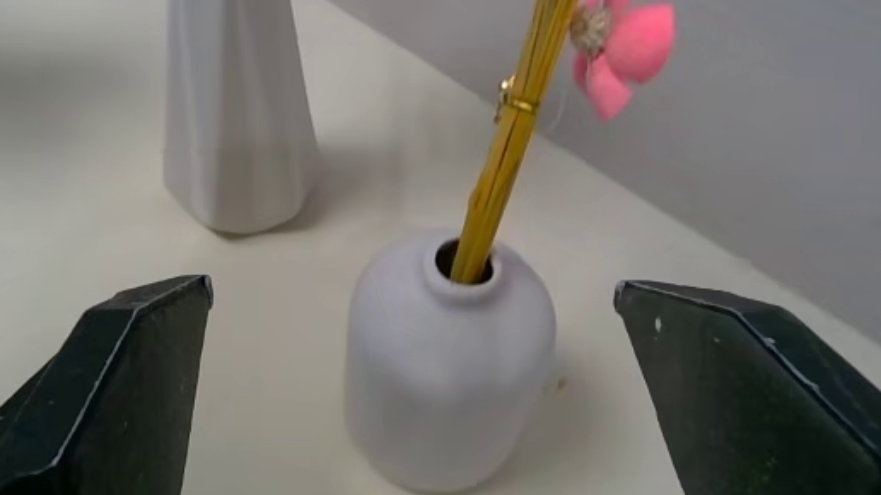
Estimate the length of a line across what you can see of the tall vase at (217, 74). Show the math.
True size ~ 5.9 cm
Edges: (168, 73), (303, 76)
Size in the image = sqrt((303 - 168)**2 + (76 - 73)**2) = 135 px
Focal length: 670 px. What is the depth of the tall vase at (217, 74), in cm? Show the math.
Depth = focal length * true size / size in the image = 670 * 5.9 / 135 = 29.3 cm
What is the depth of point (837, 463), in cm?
6.1
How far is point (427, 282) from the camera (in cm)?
21.0
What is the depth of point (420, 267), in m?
0.218
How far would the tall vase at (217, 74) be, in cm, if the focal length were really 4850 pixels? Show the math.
Depth = focal length * true size / size in the image = 4850 * 5.9 / 135 = 212.0 cm
